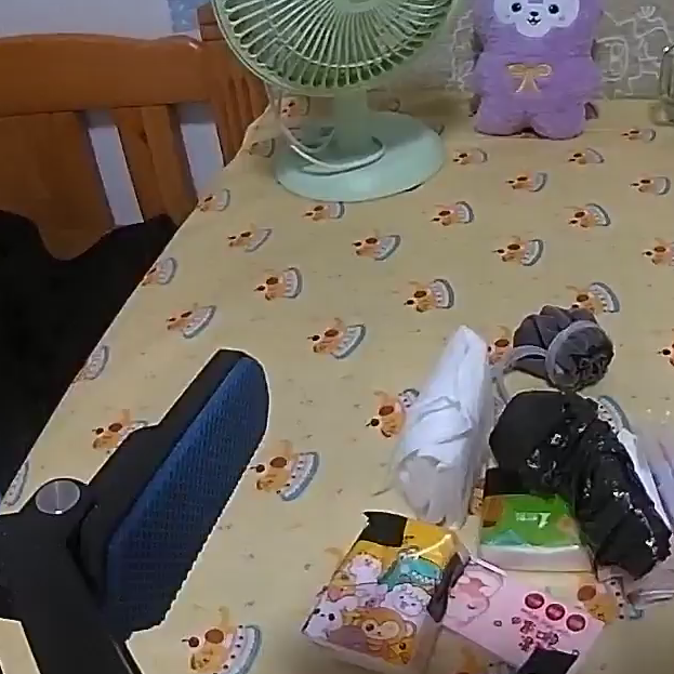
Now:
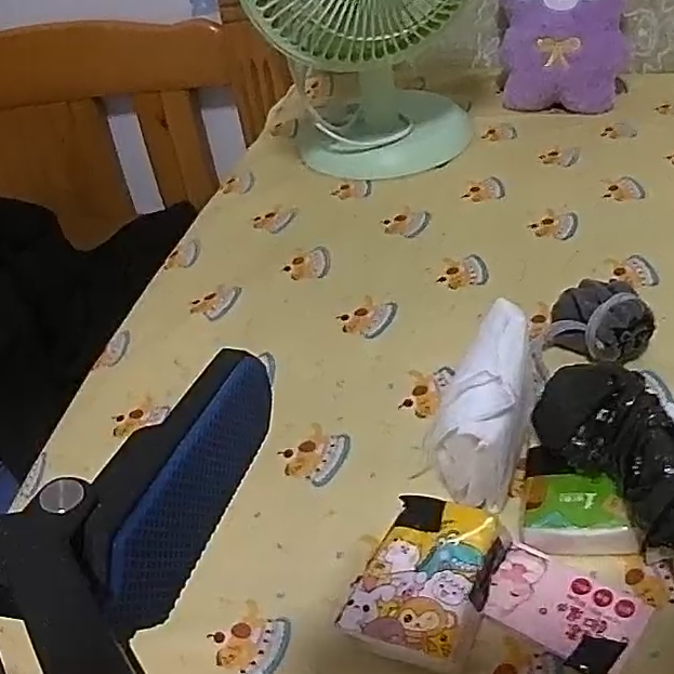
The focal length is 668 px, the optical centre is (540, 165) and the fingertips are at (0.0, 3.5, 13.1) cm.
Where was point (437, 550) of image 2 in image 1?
[398, 564]
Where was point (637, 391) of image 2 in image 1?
[589, 418]
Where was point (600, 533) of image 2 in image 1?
[554, 551]
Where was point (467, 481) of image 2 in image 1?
[428, 500]
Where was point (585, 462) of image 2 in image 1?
[539, 483]
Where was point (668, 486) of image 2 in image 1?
[615, 508]
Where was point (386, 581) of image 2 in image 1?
[350, 592]
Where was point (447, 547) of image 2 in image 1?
[407, 562]
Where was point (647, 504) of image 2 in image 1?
[596, 525]
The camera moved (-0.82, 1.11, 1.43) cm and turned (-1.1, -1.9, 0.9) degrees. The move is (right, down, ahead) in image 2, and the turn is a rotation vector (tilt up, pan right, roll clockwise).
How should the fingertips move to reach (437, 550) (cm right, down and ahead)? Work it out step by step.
In image 1: (398, 564)
Lens distortion: too large to triangulate
Depth ≈ 23.6 cm
Right of the camera ≈ -4.2 cm
Down from the camera ≈ 15.6 cm
Offset = (right, down, depth) - fingertips = (-4.2, 15.6, 23.6) - (0.0, 3.5, 13.1) = (-4.2, 12.1, 10.5) cm
Would closing now pinch that exact spot? no
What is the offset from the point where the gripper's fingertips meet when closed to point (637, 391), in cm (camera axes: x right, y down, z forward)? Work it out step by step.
In image 1: (589, 418)
Lens distortion: too large to triangulate
Depth ≈ 26.8 cm
Right of the camera ≈ 4.1 cm
Down from the camera ≈ 9.5 cm
Offset = (right, down, depth) - fingertips = (4.1, 9.5, 26.8) - (0.0, 3.5, 13.1) = (4.1, 6.0, 13.7) cm
Would closing now pinch that exact spot? no
